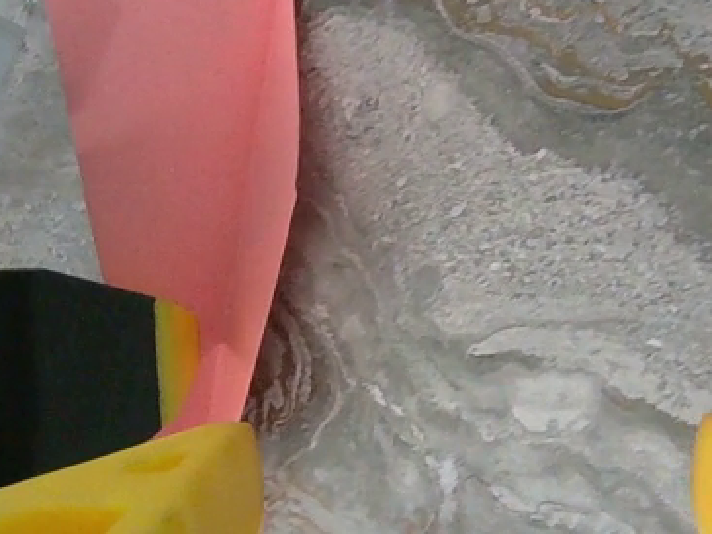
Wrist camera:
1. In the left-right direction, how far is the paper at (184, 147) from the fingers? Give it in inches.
3.8 inches to the left
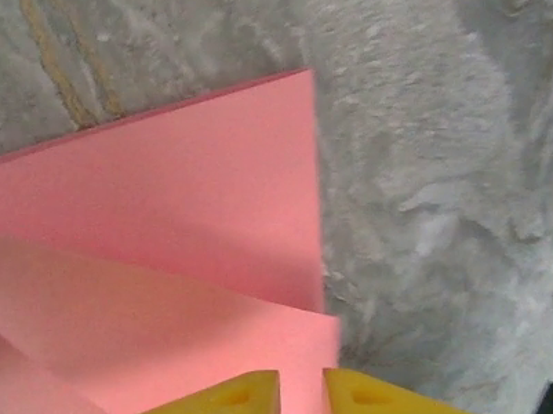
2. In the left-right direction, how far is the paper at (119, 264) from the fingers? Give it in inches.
1.4 inches to the left
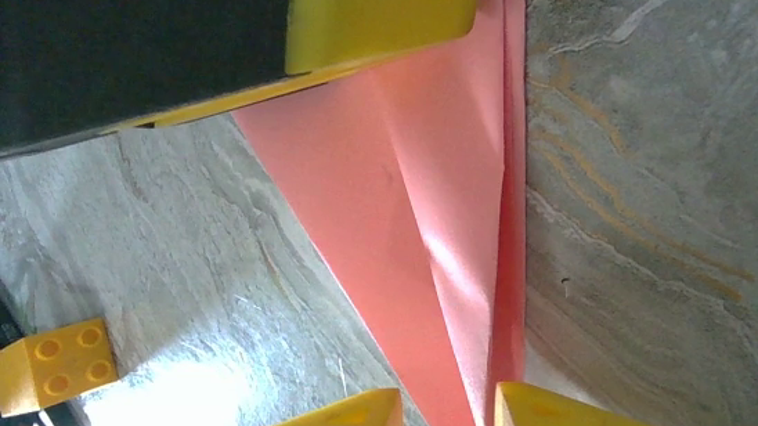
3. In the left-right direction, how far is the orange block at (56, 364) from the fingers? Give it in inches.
6.8 inches to the left
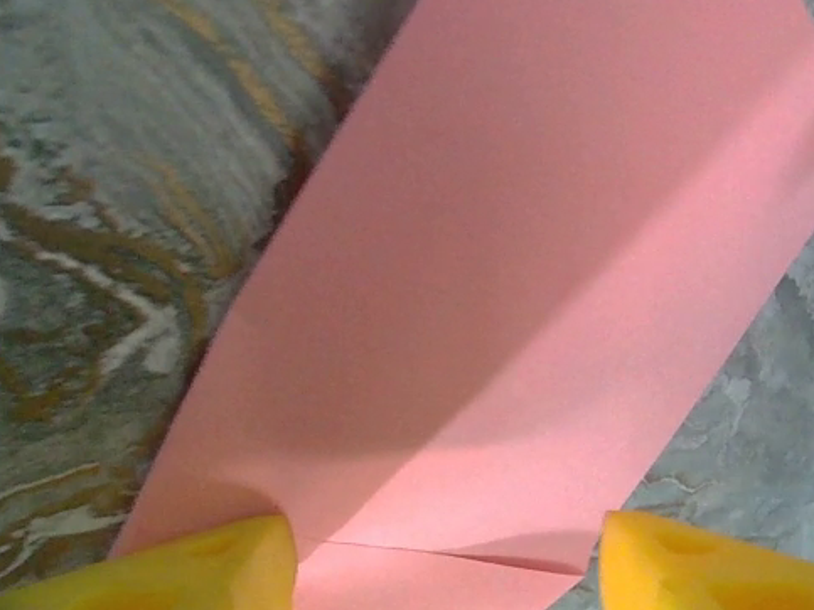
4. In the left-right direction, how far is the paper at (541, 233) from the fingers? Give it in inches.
0.6 inches to the right
